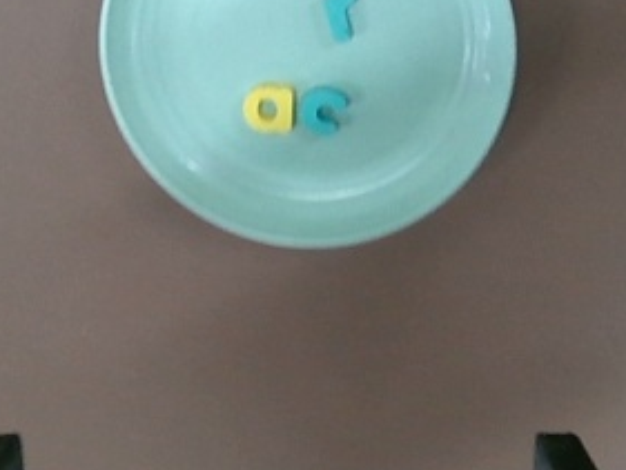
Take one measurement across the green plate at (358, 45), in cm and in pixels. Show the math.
Real size: about 19.6 cm
Edge pixels: (101, 45), (513, 45)
Size in the image = 513 - 101 = 412 px
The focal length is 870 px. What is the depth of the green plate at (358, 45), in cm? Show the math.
Depth = focal length * real size / size in the image = 870 * 19.6 / 412 = 41.4 cm
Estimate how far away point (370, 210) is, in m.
0.445
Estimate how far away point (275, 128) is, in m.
0.438
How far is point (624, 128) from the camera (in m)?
0.444
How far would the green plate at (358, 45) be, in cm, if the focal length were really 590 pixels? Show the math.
Depth = focal length * real size / size in the image = 590 * 19.6 / 412 = 28.1 cm
